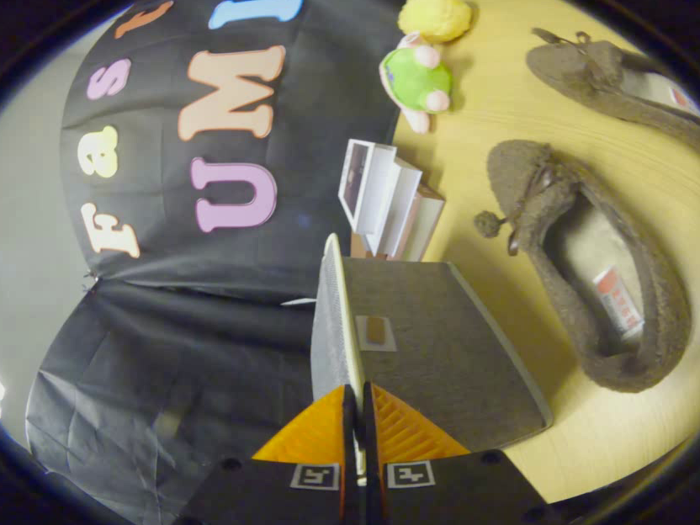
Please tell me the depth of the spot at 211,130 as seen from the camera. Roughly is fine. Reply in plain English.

The camera is separated from the spot at 211,130 by 73 cm.

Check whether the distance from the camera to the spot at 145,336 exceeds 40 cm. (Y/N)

Y.

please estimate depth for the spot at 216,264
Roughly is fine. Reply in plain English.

Seen from the camera, the spot at 216,264 lies at a depth of 111 cm.

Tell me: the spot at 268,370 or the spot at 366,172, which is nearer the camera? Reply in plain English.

Measured from the camera, the closer of the spot at 268,370 and the spot at 366,172 is the spot at 366,172.

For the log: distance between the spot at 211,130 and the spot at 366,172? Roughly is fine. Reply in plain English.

The vector from the spot at 211,130 to the spot at 366,172 has a length of 65 cm.

